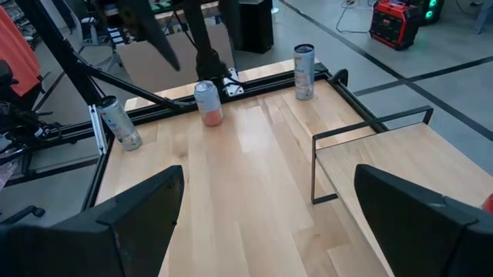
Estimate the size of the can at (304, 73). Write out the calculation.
Actual size ≈ 16.1 cm
Opposite edges: (304, 44), (304, 99)
Size in the image = 99 − 44 = 55 px
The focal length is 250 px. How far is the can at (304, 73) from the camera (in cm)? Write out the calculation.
Depth = focal length × actual size ÷ size in the image = 250 × 16.1 ÷ 55 = 73.2 cm
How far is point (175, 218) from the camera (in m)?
0.097
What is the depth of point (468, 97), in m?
1.866
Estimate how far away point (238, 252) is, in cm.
45.5
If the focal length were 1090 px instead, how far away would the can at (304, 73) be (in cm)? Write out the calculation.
Depth = focal length × actual size ÷ size in the image = 1090 × 16.1 ÷ 55 = 319.1 cm
